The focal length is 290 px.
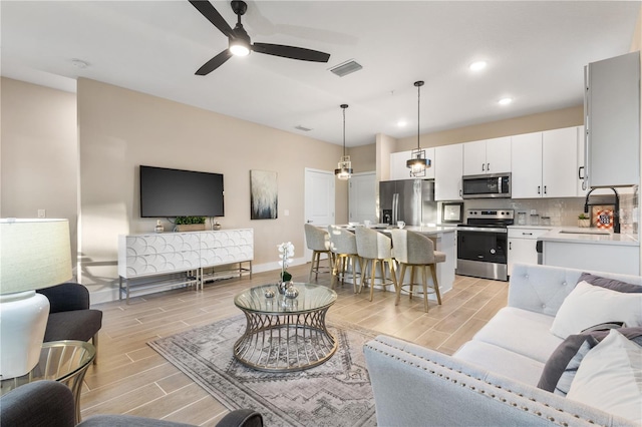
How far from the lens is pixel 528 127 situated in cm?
509

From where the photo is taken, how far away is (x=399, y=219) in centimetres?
588

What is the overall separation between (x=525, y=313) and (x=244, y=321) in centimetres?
251

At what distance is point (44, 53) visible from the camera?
10.0 feet

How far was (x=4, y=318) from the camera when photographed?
1.01 m

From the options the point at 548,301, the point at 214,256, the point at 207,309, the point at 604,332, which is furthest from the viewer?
the point at 214,256

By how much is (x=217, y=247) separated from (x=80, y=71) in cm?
277

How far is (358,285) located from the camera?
4527 mm

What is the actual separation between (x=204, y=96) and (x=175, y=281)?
2777 mm

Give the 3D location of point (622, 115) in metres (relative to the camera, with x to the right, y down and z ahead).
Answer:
(2.25, -0.73, 2.13)

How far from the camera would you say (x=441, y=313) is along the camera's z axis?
328 cm

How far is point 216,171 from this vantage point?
492 centimetres

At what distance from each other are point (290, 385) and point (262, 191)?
4117mm

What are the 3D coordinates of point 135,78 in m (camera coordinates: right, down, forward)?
(-2.36, -1.72, 3.65)

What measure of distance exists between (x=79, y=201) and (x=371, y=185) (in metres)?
5.52

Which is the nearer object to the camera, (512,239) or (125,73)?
(125,73)

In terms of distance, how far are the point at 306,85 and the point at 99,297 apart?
3872 millimetres

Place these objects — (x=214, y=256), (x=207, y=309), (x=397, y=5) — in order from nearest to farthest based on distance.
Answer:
1. (x=397, y=5)
2. (x=207, y=309)
3. (x=214, y=256)

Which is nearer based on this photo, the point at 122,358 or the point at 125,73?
the point at 122,358

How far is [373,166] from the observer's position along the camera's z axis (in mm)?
7051

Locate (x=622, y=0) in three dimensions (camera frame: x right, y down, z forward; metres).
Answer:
(2.40, -1.70, 2.28)

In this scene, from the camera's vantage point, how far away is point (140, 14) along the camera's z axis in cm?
244

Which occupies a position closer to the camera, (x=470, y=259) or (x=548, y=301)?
(x=548, y=301)
